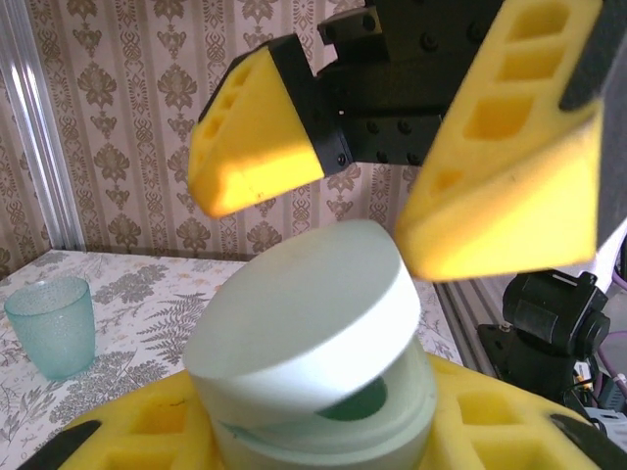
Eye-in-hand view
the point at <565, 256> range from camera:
3 inches
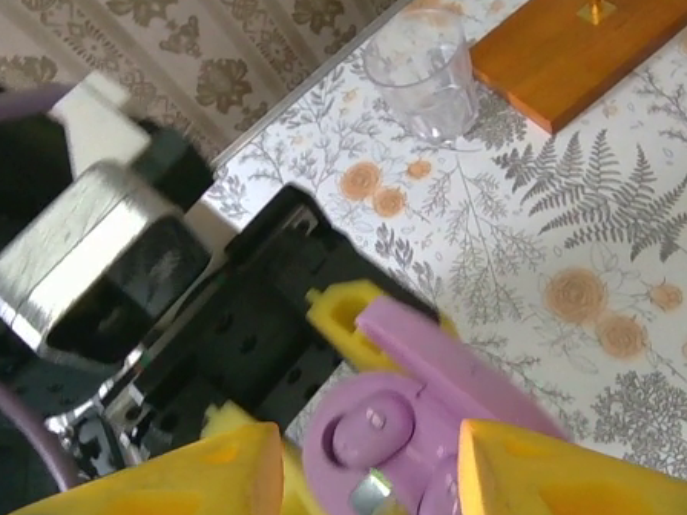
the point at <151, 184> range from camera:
6 inches
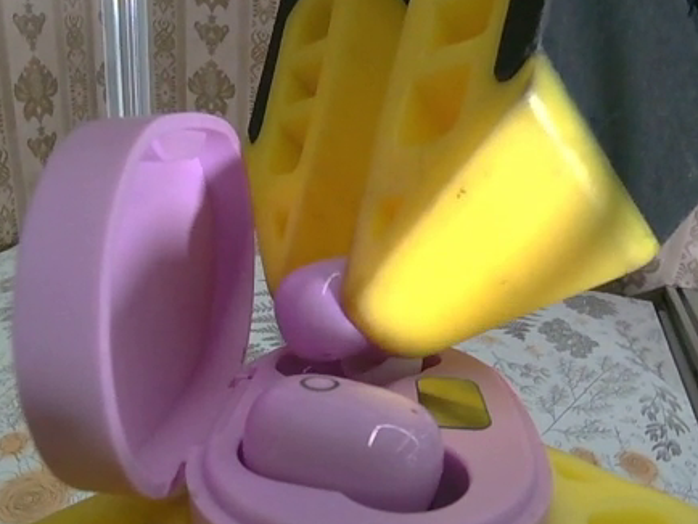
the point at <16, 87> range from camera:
27 inches
